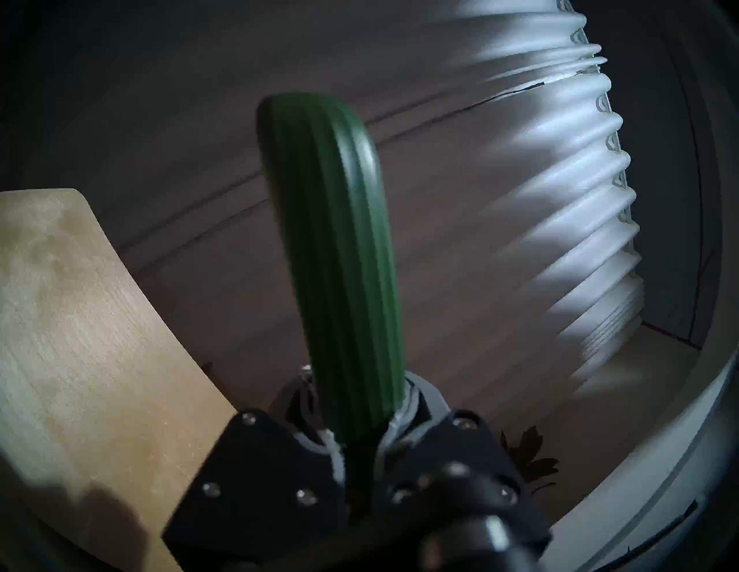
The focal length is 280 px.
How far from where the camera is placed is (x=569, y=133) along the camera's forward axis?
118.5 cm

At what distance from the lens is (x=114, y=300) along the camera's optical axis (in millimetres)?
259

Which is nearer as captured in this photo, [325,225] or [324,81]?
[325,225]

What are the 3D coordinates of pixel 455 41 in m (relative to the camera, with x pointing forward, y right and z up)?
(0.902, 0.339, 0.908)

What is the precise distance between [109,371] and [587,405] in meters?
2.348

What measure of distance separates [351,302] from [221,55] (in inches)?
40.92

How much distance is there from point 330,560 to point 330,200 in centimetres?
7.1

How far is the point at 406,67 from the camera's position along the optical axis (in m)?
0.880

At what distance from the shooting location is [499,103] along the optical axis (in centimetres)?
104.8

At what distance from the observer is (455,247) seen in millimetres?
1169

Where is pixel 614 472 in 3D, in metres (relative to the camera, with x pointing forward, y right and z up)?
(0.818, 0.957, -0.723)

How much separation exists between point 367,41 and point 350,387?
111.5cm

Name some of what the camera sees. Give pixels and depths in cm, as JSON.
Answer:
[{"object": "handle", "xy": [340, 255], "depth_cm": 6.7}]

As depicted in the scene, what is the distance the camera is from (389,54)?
85.4 cm

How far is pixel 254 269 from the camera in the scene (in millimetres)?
944

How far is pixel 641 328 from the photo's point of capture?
1846 mm

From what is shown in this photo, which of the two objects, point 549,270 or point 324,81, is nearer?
point 324,81
